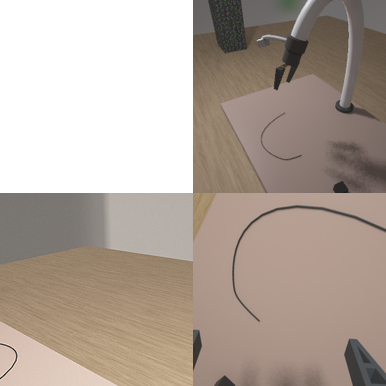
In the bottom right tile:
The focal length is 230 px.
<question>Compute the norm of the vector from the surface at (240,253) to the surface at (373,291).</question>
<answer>21.6 centimeters.</answer>
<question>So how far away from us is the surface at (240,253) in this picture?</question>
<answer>38.2 centimeters.</answer>
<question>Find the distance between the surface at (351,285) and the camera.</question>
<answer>36.8 centimeters.</answer>
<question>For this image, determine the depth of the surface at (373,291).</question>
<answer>36.6 centimeters.</answer>
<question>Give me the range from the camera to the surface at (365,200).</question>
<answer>32.5 centimeters.</answer>
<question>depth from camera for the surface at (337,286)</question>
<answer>37.3 centimeters.</answer>
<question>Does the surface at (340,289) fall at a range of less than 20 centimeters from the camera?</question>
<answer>Nope.</answer>
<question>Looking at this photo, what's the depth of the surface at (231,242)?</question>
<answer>37.8 centimeters.</answer>
